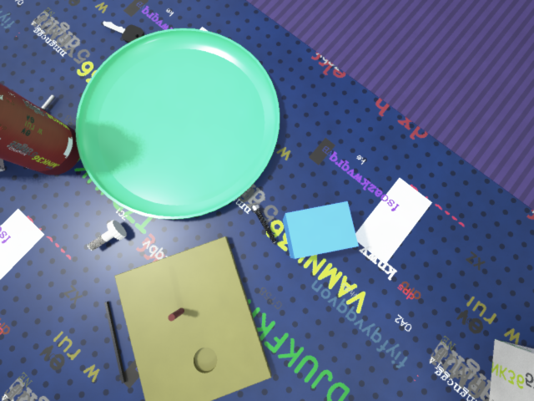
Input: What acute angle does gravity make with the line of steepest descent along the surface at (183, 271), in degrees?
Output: 90
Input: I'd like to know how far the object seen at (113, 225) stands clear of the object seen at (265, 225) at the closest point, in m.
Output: 0.12
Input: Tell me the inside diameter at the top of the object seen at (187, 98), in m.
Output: 0.20
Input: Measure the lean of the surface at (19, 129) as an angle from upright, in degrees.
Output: 0
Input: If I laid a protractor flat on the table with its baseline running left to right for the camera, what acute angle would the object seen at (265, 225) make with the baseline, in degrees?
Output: 60
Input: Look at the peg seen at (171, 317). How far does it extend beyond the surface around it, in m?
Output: 0.03
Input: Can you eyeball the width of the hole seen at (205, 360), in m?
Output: 0.02
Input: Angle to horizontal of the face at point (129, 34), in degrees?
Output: 0
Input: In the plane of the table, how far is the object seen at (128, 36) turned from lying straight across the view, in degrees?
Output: 25
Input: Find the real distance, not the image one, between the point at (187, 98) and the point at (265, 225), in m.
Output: 0.16
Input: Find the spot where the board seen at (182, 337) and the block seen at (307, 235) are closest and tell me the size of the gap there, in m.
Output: 0.05
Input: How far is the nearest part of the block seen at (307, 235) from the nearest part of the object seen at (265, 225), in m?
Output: 0.01
